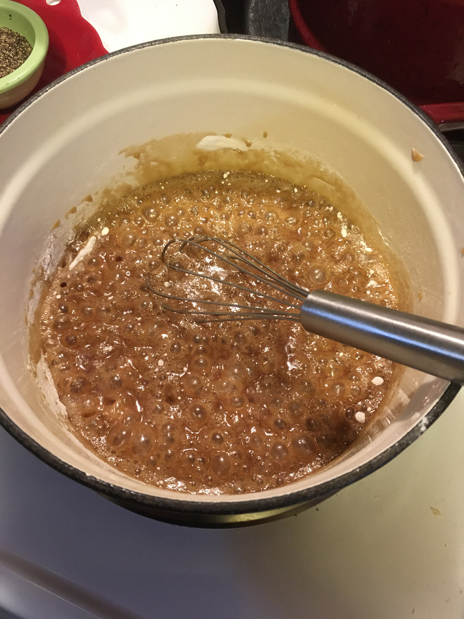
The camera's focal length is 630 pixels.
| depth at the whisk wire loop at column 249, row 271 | 325mm |
